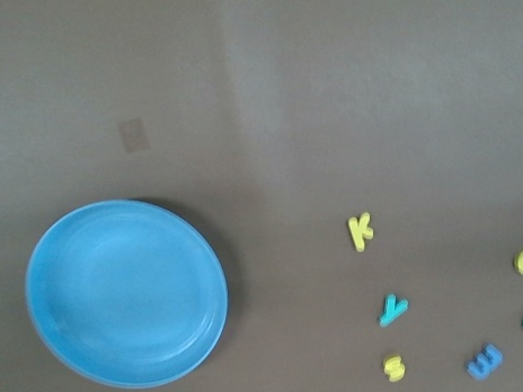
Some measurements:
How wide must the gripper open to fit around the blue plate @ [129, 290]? 0.197 m
